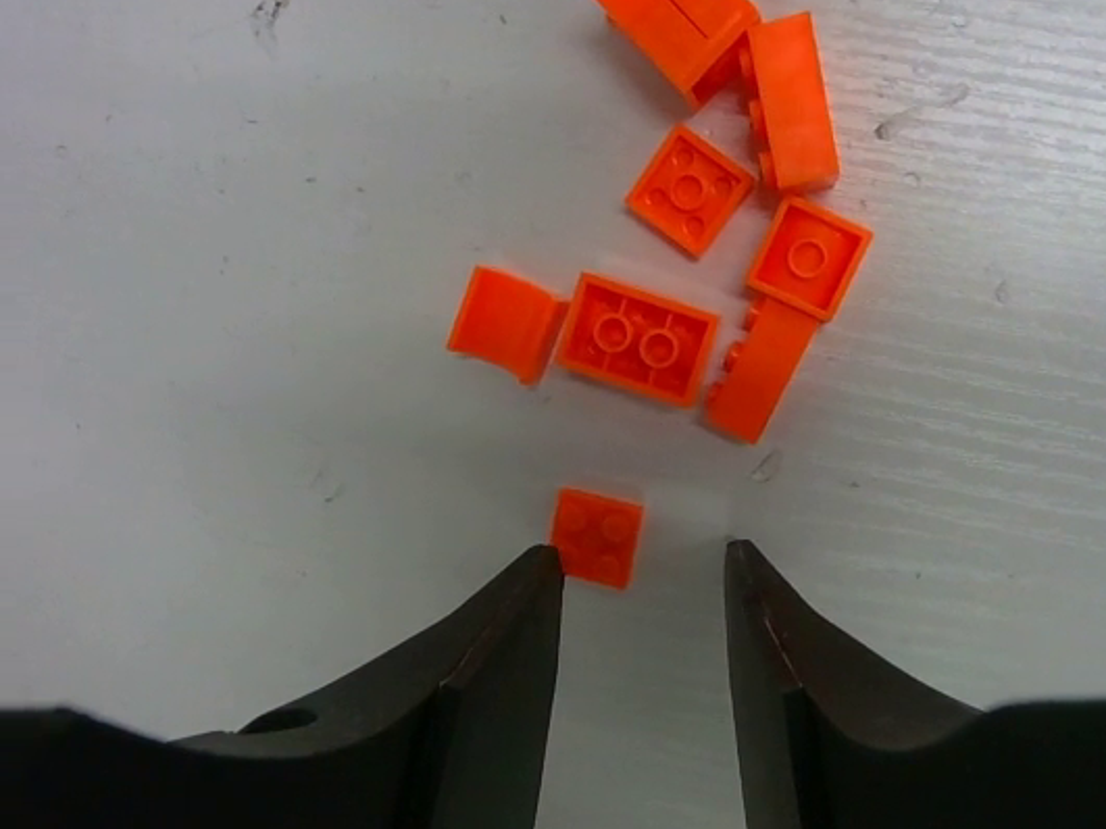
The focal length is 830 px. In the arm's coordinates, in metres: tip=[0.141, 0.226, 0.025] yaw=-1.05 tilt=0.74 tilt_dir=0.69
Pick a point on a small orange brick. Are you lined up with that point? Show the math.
Small orange brick: pixel (594, 532)
Where the gripper would land, going straight down: (648, 551)
Error right in the picture ≈ -0.010 m
Error up in the picture ≈ 0.003 m
Picture right, in the arm's axes = (cos(yaw), sin(yaw)) = (cos(-1.05), sin(-1.05)) = (0.498, -0.867)
Picture up, in the arm's axes = (-sin(yaw), cos(yaw)) = (0.867, 0.498)
Move = error right × picture right + error up × picture up = -0.010 × (0.498, -0.867) + 0.003 × (0.867, 0.498) = (-0.002, 0.010) m
Target = tip + move = (0.141, 0.226) + (-0.002, 0.010) = (0.139, 0.236) m
Distance to move = √((-0.002)² + 0.010²) = 0.010 m
Lined up (within 0.02 m)? 0.010 < 0.02, so yes
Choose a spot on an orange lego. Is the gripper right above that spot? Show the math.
Orange lego: pixel (692, 188)
Where the gripper would land, going straight down: (648, 551)
Error right in the picture ≈ 0.010 m
Error up in the picture ≈ 0.065 m
Picture right, in the arm's axes = (cos(yaw), sin(yaw)) = (cos(-1.05), sin(-1.05)) = (0.498, -0.867)
Picture up, in the arm's axes = (-sin(yaw), cos(yaw)) = (0.867, 0.498)
Move = error right × picture right + error up × picture up = 0.010 × (0.498, -0.867) + 0.065 × (0.867, 0.498) = (0.061, 0.024) m
Target = tip + move = (0.141, 0.226) + (0.061, 0.024) = (0.202, 0.250) m
Distance to move = √(0.061² + 0.024²) = 0.066 m
Lined up (within 0.02 m)? 0.066 ≥ 0.02, so no
